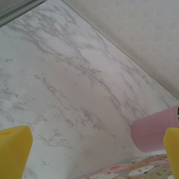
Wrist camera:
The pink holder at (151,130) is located 0.337 metres from the end effector's fingertips.
